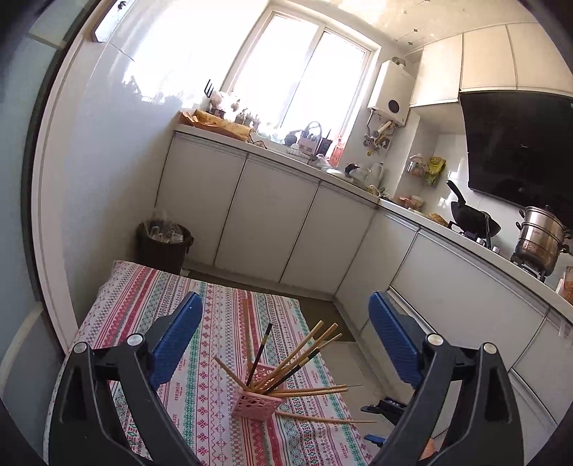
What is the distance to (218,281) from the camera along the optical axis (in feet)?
3.91

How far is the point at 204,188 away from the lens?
3.404ft

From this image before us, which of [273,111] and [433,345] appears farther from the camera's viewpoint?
[273,111]

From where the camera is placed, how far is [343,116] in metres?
1.66

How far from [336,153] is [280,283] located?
1.11m

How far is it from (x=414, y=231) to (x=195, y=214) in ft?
3.59

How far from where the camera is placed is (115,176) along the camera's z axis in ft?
1.70

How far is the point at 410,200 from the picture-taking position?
1.49 metres

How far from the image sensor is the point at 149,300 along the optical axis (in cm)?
47.2

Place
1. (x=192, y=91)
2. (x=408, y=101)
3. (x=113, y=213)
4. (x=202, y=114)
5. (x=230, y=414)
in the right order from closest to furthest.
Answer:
(x=230, y=414)
(x=113, y=213)
(x=192, y=91)
(x=202, y=114)
(x=408, y=101)

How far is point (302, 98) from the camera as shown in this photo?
5.156ft

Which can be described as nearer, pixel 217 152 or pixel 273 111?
pixel 217 152

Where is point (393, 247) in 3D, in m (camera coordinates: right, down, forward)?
(0.550, 0.066, 1.047)

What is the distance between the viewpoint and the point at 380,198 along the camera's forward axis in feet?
3.98

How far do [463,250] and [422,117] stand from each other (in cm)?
126.0

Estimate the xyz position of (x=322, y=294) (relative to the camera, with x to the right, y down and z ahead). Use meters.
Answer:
(0.241, 0.398, 1.415)

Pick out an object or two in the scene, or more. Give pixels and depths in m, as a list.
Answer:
- dark bin (164, 247): 0.824 m
- pink perforated basket (255, 397): 0.280 m
- patterned tablecloth (150, 304): 0.457 m

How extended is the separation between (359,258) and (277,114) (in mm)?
1251
